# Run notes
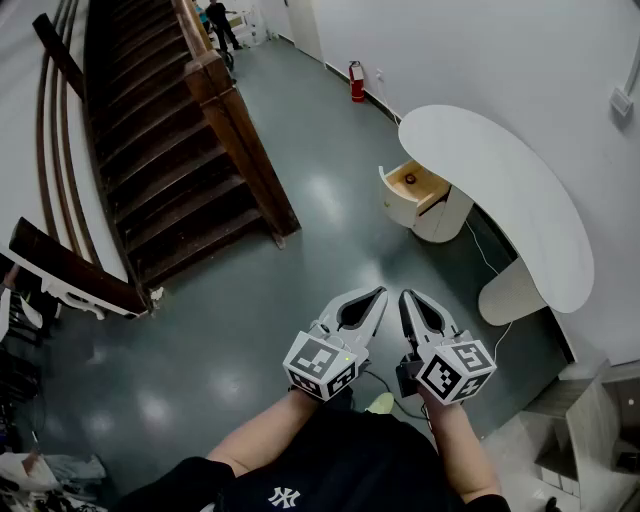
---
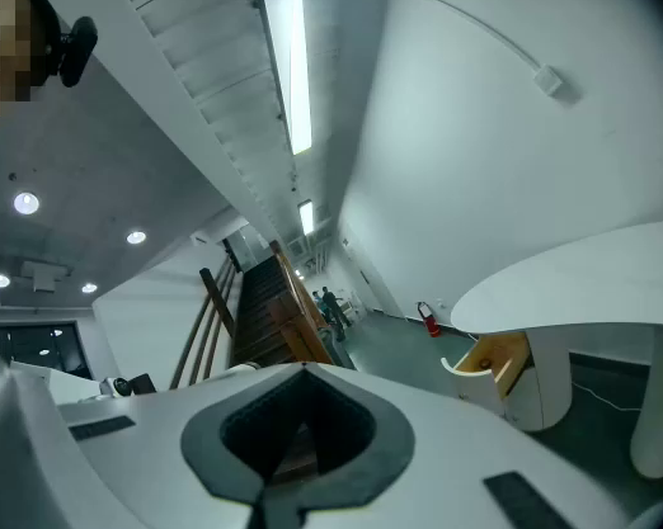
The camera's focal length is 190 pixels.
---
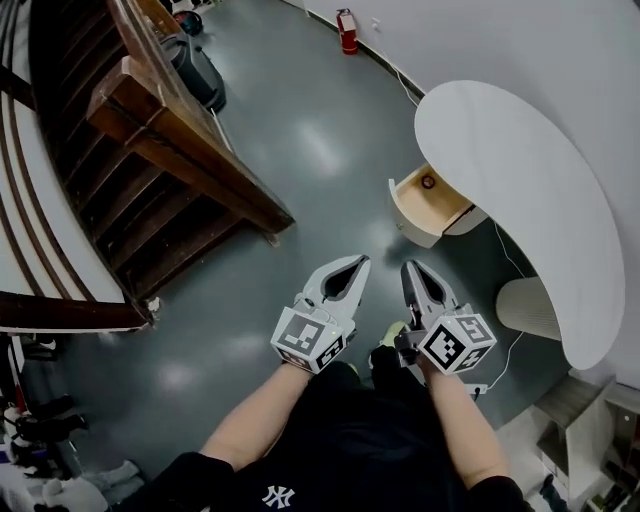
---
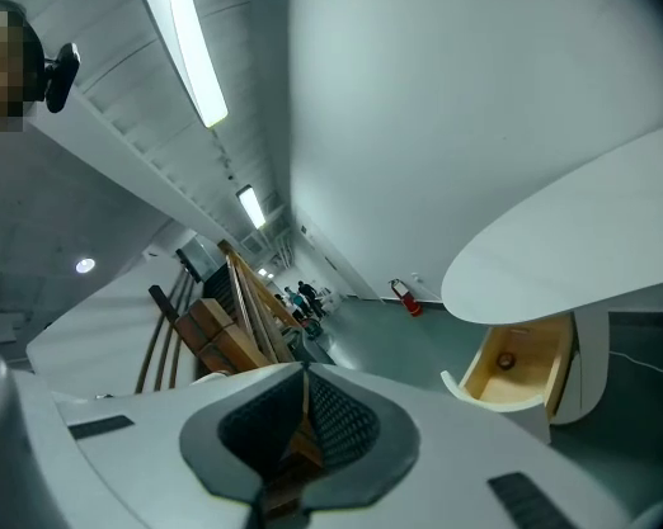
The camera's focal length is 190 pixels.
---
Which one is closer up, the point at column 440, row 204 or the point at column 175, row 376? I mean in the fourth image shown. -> The point at column 440, row 204.
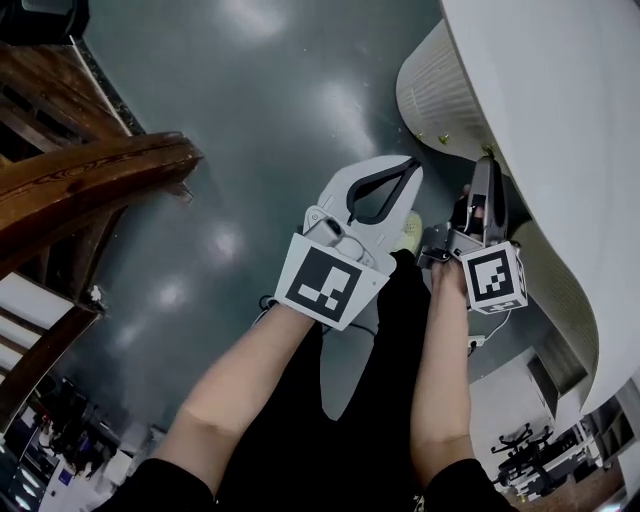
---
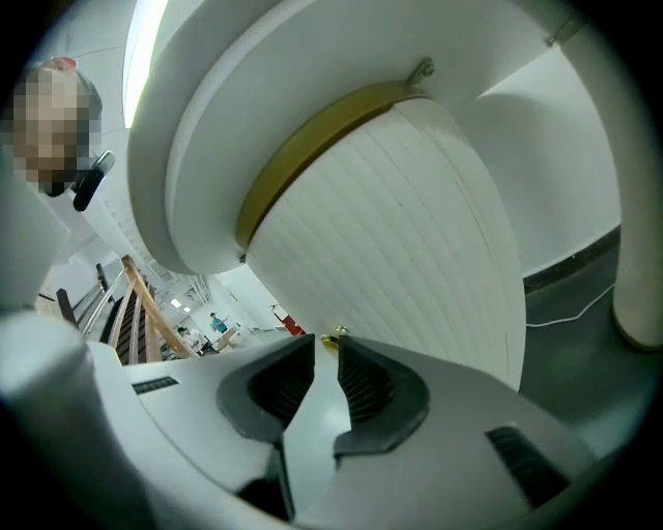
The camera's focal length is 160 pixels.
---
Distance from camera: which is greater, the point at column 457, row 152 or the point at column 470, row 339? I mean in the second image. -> The point at column 470, row 339.
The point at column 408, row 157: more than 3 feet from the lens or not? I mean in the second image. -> Yes.
